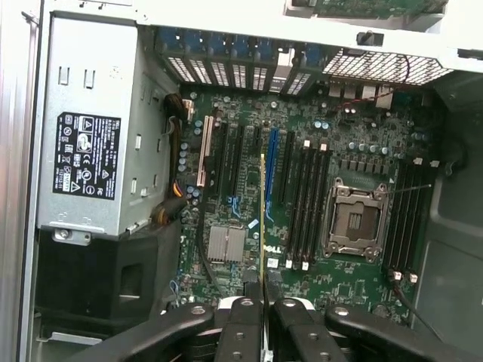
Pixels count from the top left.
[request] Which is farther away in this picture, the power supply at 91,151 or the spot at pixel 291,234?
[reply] the spot at pixel 291,234
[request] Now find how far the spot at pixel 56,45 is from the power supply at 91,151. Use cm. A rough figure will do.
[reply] 8 centimetres
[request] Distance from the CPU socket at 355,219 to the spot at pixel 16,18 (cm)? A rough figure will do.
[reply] 50 centimetres
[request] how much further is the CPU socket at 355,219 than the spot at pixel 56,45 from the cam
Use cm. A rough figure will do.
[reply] 15 centimetres
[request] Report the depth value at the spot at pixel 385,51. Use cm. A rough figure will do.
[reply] 22 centimetres
